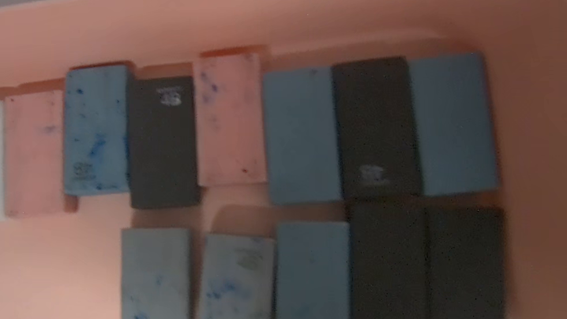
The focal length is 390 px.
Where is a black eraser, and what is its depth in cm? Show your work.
Pixel: (160, 98)
Endpoints: (157, 78), (166, 207)
Size in the image = √((166 - 157)² + (207 - 78)²) = 129 px
True size ≈ 4.4 cm
Depth = focal length × true size / size in the image = 390 × 4.4 / 129 = 13.3 cm
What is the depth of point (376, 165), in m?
0.132
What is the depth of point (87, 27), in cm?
13.0
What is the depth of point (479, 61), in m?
0.131
